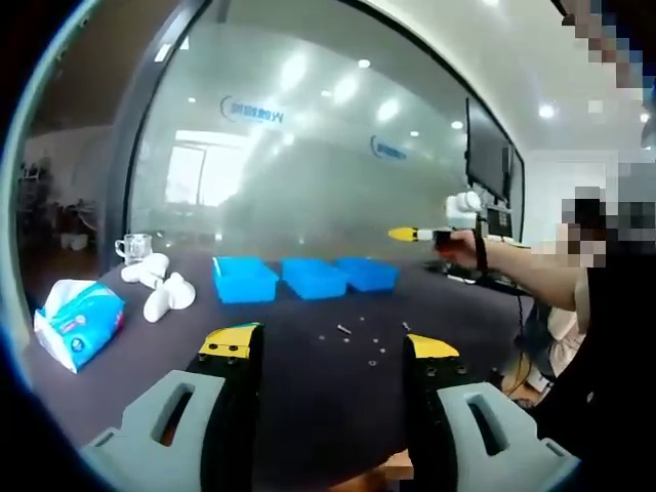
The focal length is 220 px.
[request] When you look at this picture and think about how far things are from the camera, which would you say is nearer, the surface at [357, 172] or the surface at [287, 172]?
[reply] The surface at [287, 172].
[request] Tell me the distance between the surface at [293, 372] and the surface at [510, 265].
[reply] 40.8 cm.
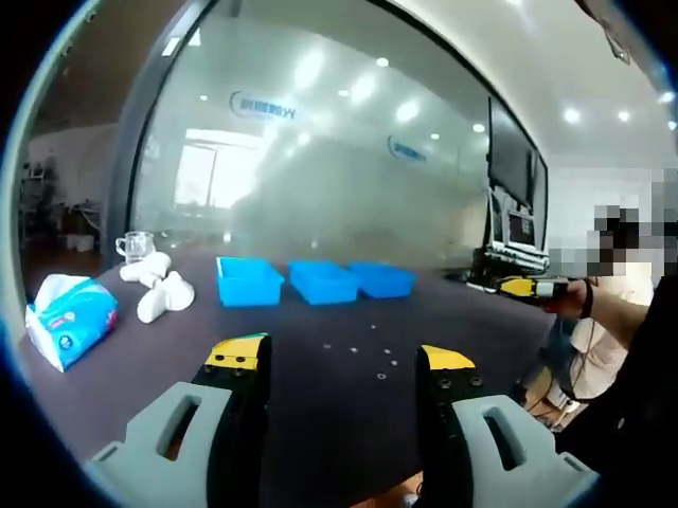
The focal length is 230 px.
[request] When you look at this picture and think about how far things are from the camera, which would you say is nearer, the surface at [457, 95] or the surface at [335, 261]?
[reply] The surface at [335, 261].
[request] Tell me the distance between the surface at [459, 139] and the surface at [335, 261].
[reply] 101.5 cm.
